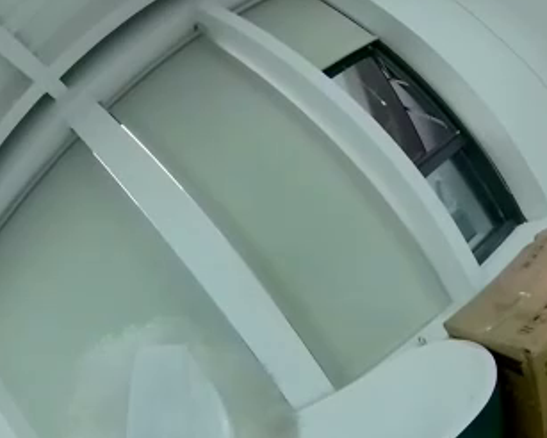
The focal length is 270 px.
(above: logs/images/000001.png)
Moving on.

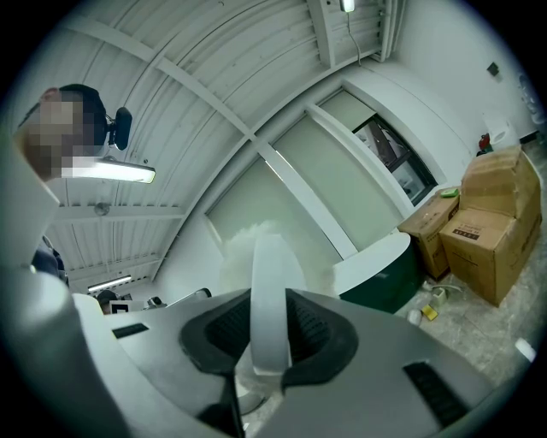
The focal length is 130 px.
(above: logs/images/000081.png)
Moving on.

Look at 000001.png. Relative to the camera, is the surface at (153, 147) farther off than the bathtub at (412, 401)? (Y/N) Y
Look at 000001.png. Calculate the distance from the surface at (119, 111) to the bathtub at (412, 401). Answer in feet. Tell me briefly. approx 6.7 feet
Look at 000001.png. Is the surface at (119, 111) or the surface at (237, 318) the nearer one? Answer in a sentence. I'd say the surface at (237, 318).
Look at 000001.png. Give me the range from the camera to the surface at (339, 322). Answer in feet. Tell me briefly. Somewhere near 4.2 feet.
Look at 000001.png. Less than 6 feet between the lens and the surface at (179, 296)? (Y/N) Y
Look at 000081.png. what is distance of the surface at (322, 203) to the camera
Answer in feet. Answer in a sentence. The camera is 4.9 feet from the surface at (322, 203).
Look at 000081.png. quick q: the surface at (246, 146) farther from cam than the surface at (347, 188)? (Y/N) Y
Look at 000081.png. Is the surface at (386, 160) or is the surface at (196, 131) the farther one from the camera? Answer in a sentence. The surface at (386, 160) is the more distant one.
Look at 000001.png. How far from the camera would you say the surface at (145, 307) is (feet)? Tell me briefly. Roughly 3.9 feet from the viewpoint.
